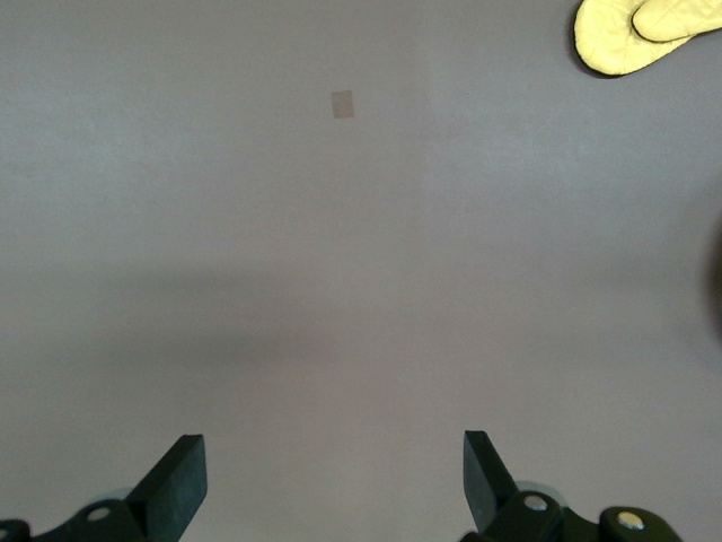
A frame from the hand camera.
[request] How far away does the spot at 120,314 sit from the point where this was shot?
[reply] 54.6 cm.
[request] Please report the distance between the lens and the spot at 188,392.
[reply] 56.5 cm.
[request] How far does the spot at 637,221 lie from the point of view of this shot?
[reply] 52.4 cm.
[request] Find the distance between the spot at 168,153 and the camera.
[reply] 51.0 cm.
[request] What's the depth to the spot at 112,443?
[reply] 57.8 cm.
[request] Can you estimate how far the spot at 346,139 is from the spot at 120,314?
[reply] 35.5 cm.
